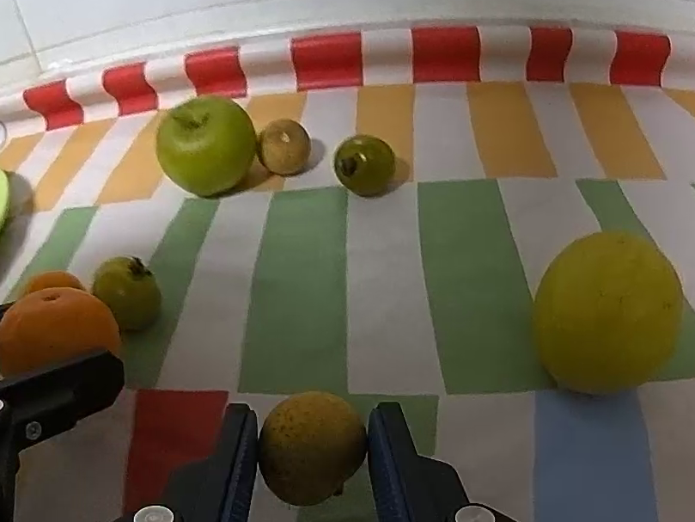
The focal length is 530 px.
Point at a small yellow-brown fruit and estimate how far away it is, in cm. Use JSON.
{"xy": [313, 446], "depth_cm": 10.8}
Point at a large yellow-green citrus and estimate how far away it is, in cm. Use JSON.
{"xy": [606, 326], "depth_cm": 13.0}
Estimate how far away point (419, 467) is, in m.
0.089
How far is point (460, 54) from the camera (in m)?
0.298
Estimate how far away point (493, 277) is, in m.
0.196
